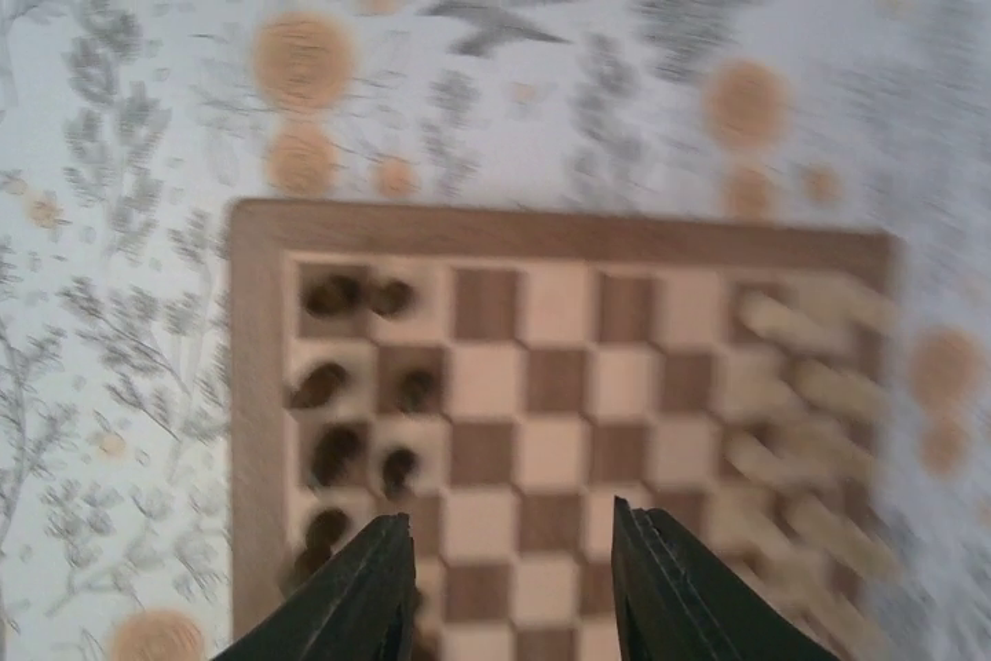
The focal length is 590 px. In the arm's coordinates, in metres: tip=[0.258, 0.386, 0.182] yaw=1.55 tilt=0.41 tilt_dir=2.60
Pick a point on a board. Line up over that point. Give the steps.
Board: at (651, 351)
Where the gripper would land: (454, 388)
Offset right in the picture ≈ 0.083 m
Offset up in the picture ≈ 0.013 m
Picture right, in the arm's axes = (cos(yaw), sin(yaw)) = (cos(1.55), sin(1.55)) = (0.021, 1.000)
Picture up, in the arm's axes = (-sin(yaw), cos(yaw)) = (-1.000, 0.021)
Move = offset right · picture right + offset up · picture up = 0.083 · (0.021, 1.000) + 0.013 · (-1.000, 0.021) = (-0.011, 0.083) m
Target = tip + move = (0.258, 0.386) + (-0.011, 0.083) = (0.247, 0.469) m
Length of the move = √((-0.011)² + 0.083²) = 0.084 m
Already lined up (within 0.02 m)? 0.084 ≥ 0.02, so no
